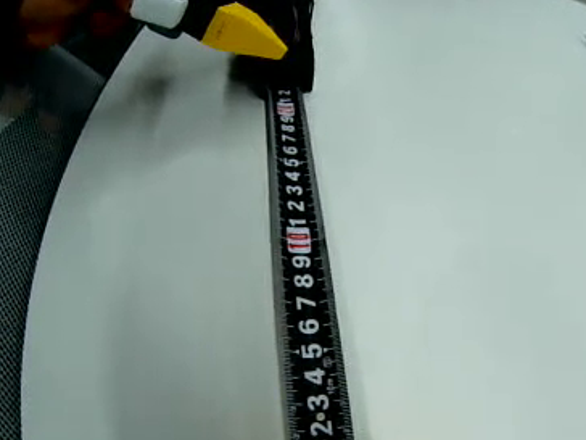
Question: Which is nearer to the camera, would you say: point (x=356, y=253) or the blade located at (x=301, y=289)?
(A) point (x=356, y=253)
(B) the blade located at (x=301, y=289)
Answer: (B) the blade located at (x=301, y=289)

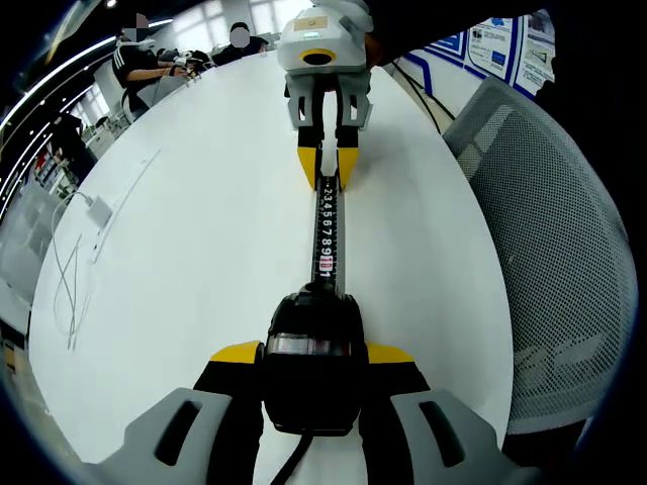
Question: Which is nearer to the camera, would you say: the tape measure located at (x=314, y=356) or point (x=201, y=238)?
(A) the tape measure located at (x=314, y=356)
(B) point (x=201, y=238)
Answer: (A) the tape measure located at (x=314, y=356)

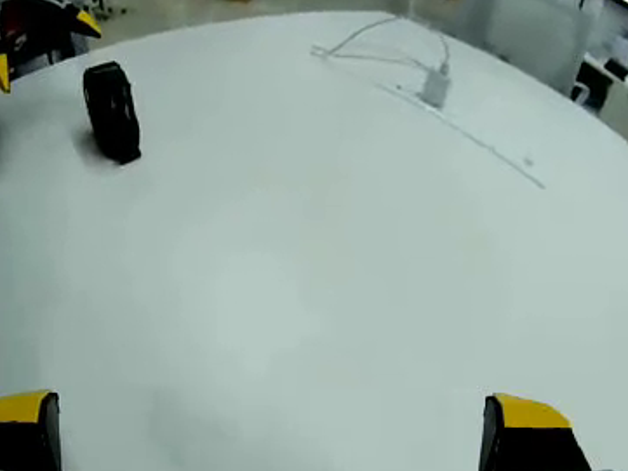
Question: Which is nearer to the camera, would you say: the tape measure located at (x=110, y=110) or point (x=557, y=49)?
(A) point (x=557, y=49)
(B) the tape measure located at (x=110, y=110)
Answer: (B) the tape measure located at (x=110, y=110)

